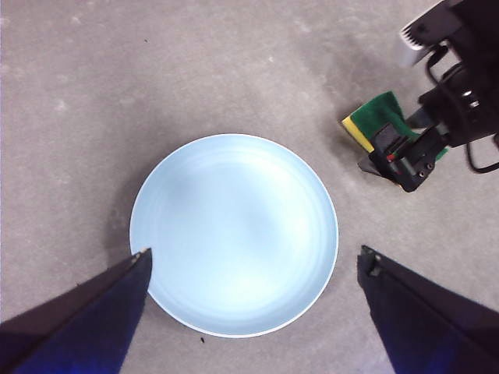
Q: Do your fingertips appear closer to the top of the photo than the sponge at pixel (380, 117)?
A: no
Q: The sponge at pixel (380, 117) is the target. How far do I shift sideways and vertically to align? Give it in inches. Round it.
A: right: 6 inches, up: 0 inches
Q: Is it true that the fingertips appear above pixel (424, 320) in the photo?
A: yes
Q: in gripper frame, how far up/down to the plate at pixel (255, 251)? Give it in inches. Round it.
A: down: 5 inches
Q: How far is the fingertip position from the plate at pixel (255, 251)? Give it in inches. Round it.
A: ~9 inches
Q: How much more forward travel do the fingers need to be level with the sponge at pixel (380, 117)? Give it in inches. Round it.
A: ~12 inches
